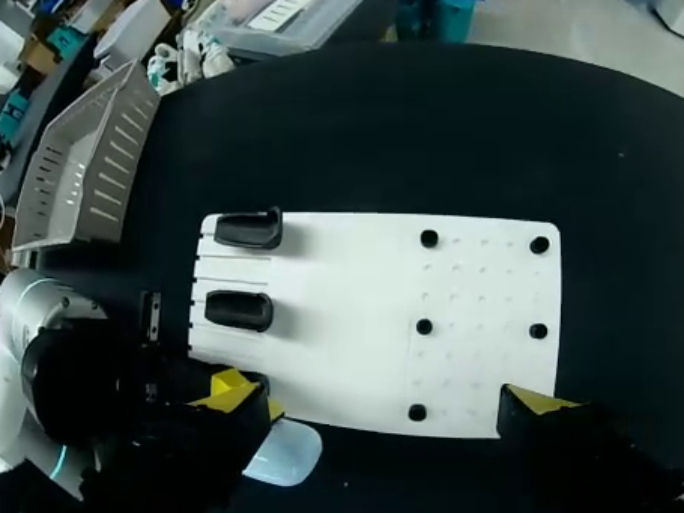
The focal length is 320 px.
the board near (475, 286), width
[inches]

The board near (475, 286) is approximately 6.3 inches in width.

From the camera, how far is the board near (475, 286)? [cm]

In camera coordinates, the board near (475, 286) has a depth of 21.3 centimetres.

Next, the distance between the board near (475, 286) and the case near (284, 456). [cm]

The distance from the board near (475, 286) to the case near (284, 456) is 16.0 centimetres.

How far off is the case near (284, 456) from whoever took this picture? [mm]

The case near (284, 456) has a depth from the camera of 123 millimetres.

